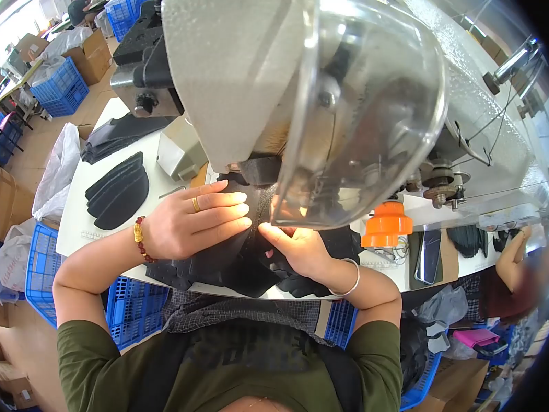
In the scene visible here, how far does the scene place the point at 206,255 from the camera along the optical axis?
238 mm

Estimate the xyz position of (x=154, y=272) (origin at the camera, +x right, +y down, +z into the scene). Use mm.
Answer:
(-244, 141, 369)

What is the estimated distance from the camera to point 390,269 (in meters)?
0.448

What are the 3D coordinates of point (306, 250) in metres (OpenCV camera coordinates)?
(0.040, 0.054, 0.251)

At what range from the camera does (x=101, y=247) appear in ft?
0.690

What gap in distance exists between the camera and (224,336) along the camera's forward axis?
251mm

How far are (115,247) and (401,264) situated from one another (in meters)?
0.591

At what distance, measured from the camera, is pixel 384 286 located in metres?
0.335

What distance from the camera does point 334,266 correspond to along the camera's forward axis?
0.280 metres

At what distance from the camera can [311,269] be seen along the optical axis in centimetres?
26.0

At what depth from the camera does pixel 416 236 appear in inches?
18.45

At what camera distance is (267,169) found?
0.385ft

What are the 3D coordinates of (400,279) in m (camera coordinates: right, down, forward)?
(0.324, 0.186, 0.441)
